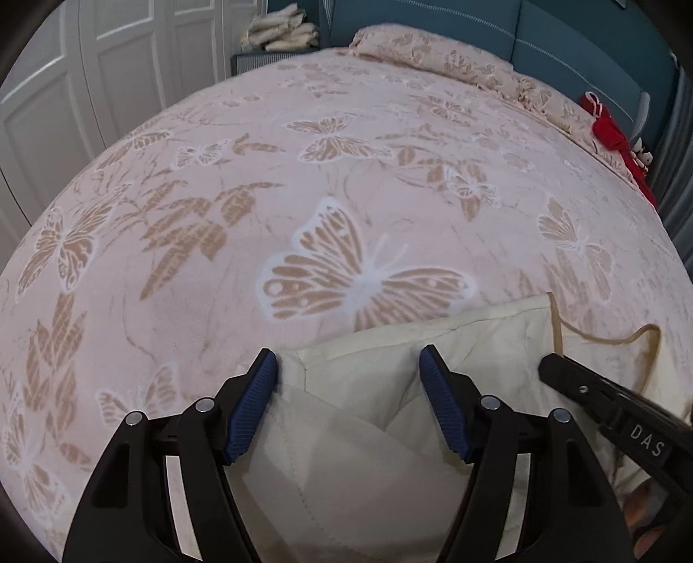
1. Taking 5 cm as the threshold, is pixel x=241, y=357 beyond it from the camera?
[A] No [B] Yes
B
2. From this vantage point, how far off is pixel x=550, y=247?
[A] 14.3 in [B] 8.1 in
B
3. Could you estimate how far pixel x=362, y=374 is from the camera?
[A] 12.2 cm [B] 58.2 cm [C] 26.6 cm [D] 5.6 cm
A
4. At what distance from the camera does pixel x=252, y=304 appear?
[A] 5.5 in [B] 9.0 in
A
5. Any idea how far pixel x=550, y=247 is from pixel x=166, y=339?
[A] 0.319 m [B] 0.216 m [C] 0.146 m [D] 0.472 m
A
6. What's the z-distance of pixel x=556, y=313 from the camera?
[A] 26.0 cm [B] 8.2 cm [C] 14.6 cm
C
